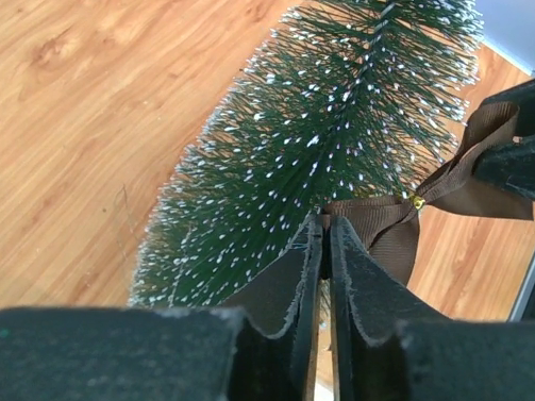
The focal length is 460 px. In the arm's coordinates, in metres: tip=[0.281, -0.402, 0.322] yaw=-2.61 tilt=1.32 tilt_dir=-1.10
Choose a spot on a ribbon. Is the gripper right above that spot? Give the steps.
Ribbon: pixel (386, 227)
Going straight down, the gripper lands at: (252, 321)
Error right in the image ≈ 0.022 m
Error up in the image ≈ 0.002 m
Image right, in the arm's axes = (cos(yaw), sin(yaw)) = (cos(-2.61), sin(-2.61)) = (-0.862, -0.507)
Image up, in the arm's axes = (-sin(yaw), cos(yaw)) = (0.507, -0.862)
Move = error right * image right + error up * image up = 0.022 * (-0.862, -0.507) + 0.002 * (0.507, -0.862) = (-0.018, -0.013) m
Goal = tip + move = (0.281, -0.402) + (-0.018, -0.013) = (0.263, -0.415) m
Length of the move = sqrt((-0.018)^2 + (-0.013)^2) = 0.022 m
Lined up (within 0.02 m)? 0.022 >= 0.02, so no
